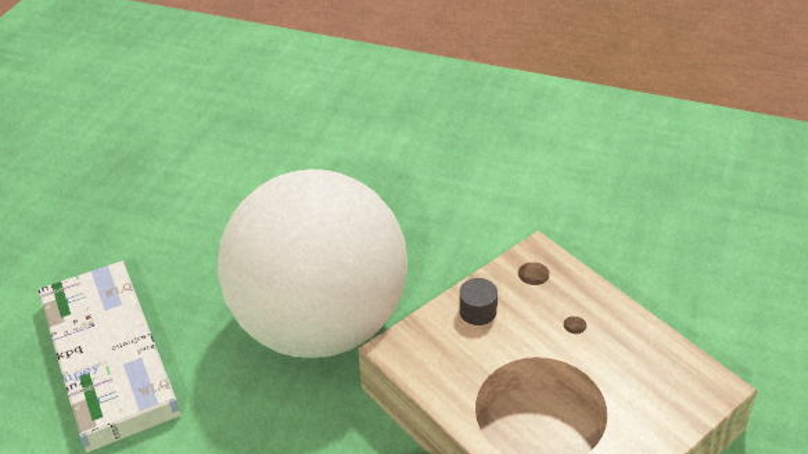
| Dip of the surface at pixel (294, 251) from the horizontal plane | 36° |
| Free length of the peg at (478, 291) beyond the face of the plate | 10mm |
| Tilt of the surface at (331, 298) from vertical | 25° |
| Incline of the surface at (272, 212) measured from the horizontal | 23° |
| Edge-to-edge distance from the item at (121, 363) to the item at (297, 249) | 30mm |
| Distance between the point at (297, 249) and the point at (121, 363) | 83mm |
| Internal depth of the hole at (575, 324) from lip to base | 8mm |
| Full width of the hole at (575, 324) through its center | 8mm |
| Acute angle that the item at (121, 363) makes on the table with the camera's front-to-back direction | 24° |
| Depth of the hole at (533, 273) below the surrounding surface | 10mm |
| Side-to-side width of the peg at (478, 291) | 13mm |
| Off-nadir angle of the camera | 46° |
